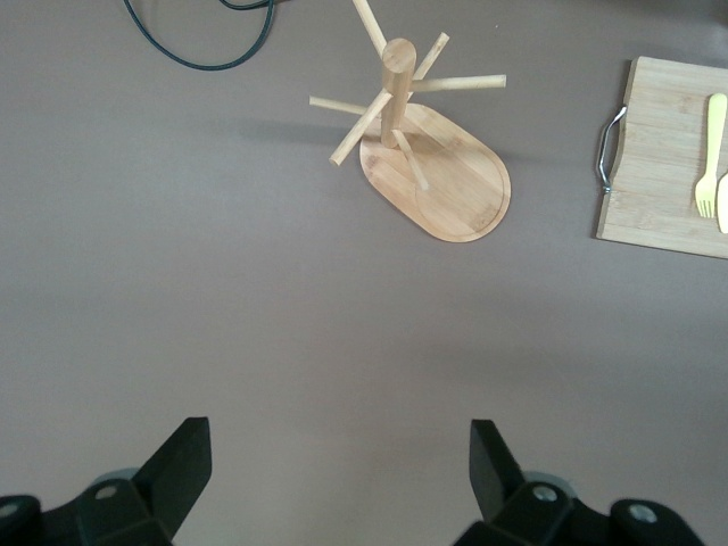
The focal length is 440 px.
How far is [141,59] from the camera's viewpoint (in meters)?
0.594

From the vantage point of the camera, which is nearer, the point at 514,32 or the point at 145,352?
the point at 514,32

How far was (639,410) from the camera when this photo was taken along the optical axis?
628 millimetres

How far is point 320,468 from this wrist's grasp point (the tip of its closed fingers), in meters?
0.532

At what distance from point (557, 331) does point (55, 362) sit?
726 millimetres

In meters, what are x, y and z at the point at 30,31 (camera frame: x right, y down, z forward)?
(-0.456, -0.333, 0.593)

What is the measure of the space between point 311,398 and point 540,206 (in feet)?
1.381

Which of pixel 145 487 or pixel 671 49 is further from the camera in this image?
pixel 671 49

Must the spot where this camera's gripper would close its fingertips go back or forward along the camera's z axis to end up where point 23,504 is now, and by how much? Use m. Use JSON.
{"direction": "back", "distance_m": 0.066}

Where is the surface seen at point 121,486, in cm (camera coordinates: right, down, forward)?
(-6.0, 5.1, 10.6)

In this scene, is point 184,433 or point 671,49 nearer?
point 184,433

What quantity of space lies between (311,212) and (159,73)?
278 millimetres

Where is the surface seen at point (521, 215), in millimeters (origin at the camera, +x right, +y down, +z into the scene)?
(212, -86, 606)

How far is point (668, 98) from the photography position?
0.573m

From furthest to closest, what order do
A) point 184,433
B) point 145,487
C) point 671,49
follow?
point 671,49, point 184,433, point 145,487

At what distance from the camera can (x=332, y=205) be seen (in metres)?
0.609

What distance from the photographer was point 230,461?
0.647 meters

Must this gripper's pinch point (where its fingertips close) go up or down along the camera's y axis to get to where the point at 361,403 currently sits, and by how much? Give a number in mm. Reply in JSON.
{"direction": "down", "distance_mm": 118}

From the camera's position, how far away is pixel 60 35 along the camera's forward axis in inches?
23.34

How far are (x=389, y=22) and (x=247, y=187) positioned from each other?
29.2 centimetres

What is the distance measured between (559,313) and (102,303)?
649 mm

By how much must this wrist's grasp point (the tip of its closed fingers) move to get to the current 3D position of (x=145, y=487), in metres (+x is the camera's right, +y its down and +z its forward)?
(-0.047, -0.008, -0.051)

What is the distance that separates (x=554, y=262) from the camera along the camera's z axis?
0.611 m

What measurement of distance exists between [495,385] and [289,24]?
572 millimetres

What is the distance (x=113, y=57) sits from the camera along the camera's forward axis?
59.5 cm

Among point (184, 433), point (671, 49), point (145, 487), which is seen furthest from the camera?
point (671, 49)

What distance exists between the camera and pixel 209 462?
0.154m
